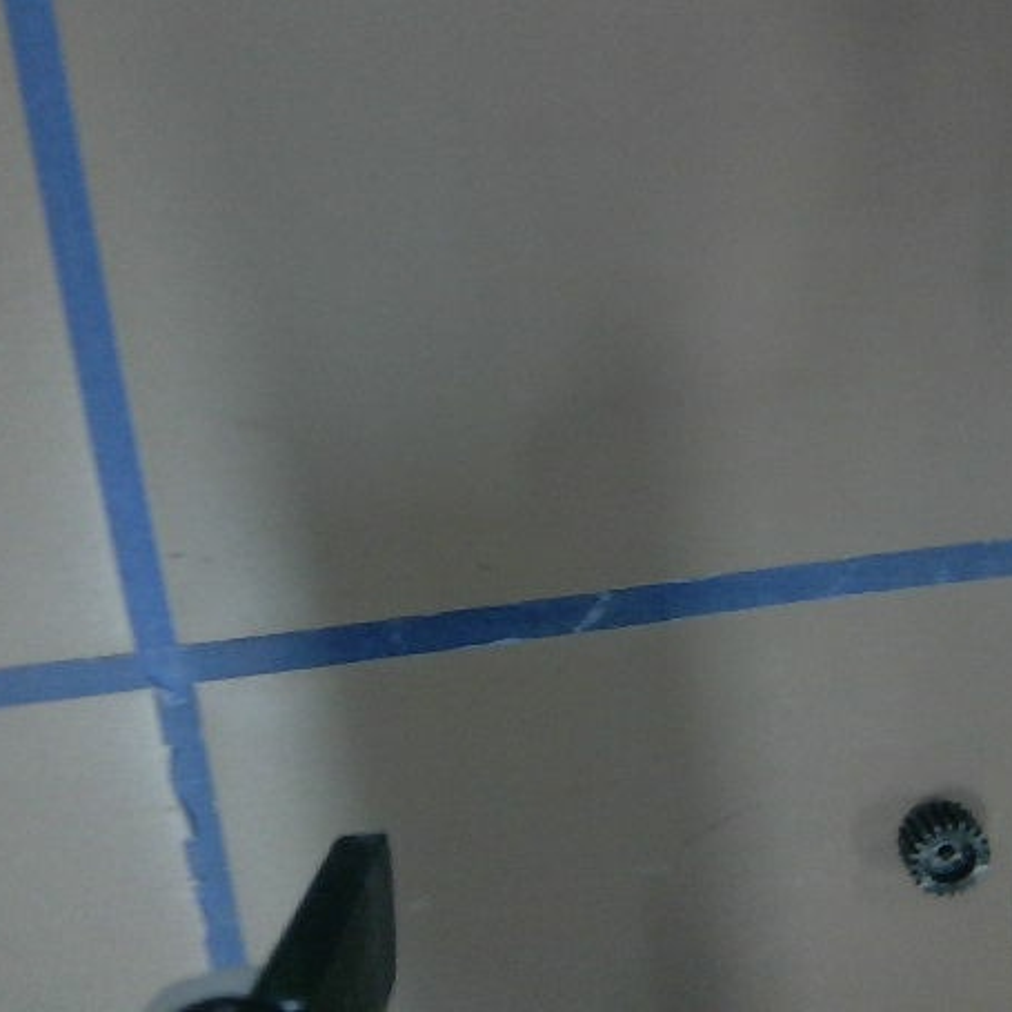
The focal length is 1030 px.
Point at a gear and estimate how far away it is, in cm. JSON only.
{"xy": [941, 839], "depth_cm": 26.8}
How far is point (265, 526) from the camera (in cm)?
24.5
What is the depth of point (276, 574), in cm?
24.8
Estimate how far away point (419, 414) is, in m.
0.241
